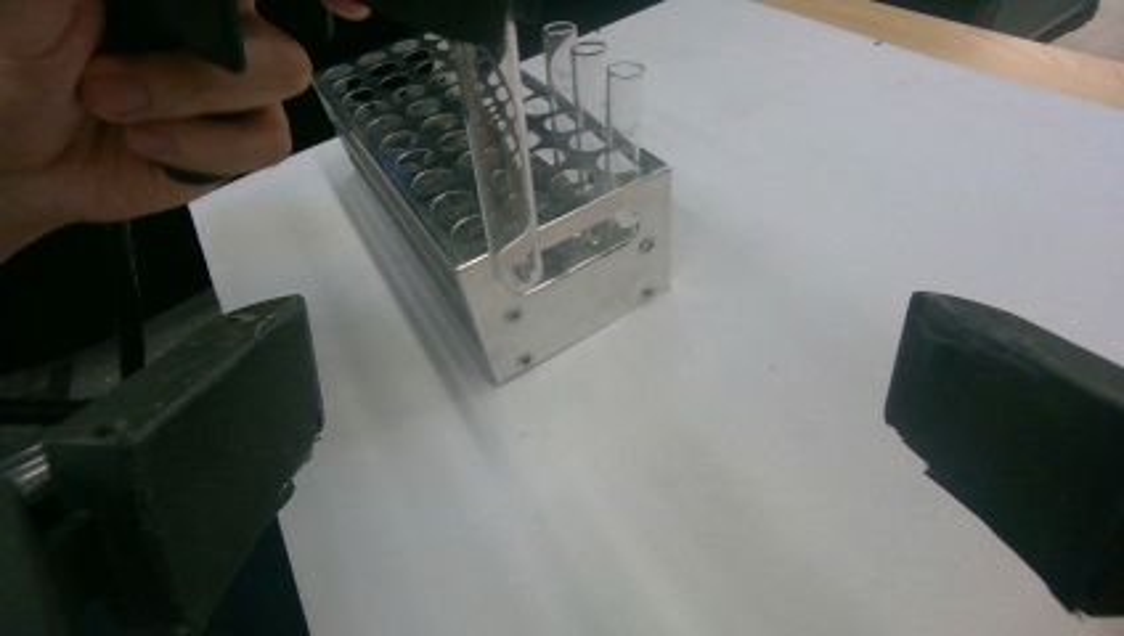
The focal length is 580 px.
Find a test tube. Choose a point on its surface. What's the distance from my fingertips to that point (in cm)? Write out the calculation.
Where the fingertips would meet: pixel (606, 351), depth ≈ 11.2 cm
Test tube: pixel (626, 72), depth ≈ 22.1 cm
Forward = object depth - fingertip depth = 22.1 - 11.2 = 10.9 cm
Right of the fingertips ≈ 1.6 cm
Down from the fingertips ≈ -10.1 cm
Straight-line distance = √(forward² + right² + down²) = √(10.9² + 1.6² + (-10.1)²) = 14.9 cm
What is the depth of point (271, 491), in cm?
7.4
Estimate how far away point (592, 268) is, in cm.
25.5
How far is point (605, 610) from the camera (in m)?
0.20
